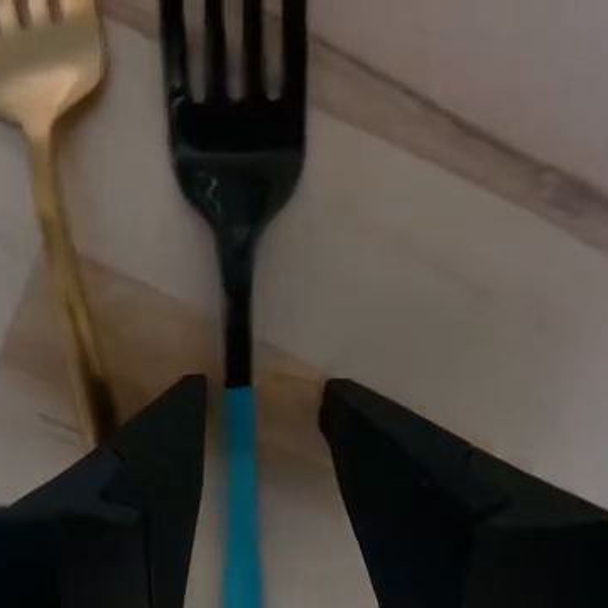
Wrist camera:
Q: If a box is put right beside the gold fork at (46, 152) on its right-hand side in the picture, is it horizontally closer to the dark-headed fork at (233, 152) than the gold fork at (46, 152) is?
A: Yes.
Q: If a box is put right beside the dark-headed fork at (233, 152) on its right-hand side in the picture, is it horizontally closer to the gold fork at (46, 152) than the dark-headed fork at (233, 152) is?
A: No.
